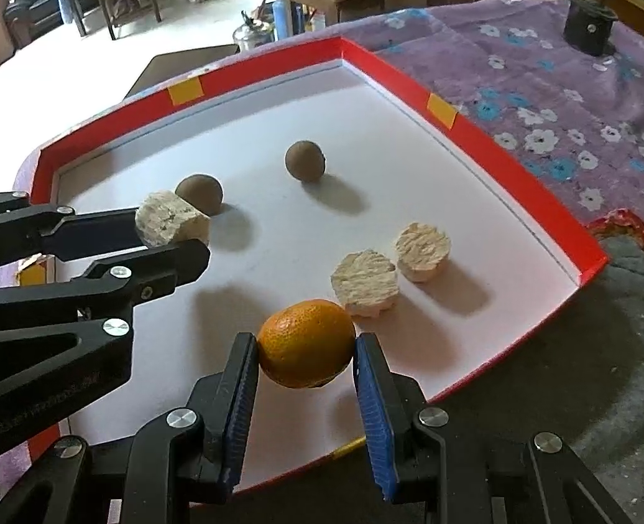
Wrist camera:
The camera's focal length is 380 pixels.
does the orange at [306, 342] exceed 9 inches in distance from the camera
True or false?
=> false
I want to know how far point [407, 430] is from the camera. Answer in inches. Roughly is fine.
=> 3 inches
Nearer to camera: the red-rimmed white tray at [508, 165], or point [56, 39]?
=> the red-rimmed white tray at [508, 165]
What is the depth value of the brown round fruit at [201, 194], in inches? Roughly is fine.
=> 7 inches
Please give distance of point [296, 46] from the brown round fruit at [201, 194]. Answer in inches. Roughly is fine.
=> 6 inches
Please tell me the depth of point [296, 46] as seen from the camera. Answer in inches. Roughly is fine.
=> 11 inches
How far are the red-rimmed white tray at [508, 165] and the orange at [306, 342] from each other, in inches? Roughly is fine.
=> 6 inches
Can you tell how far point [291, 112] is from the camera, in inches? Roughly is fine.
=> 10 inches
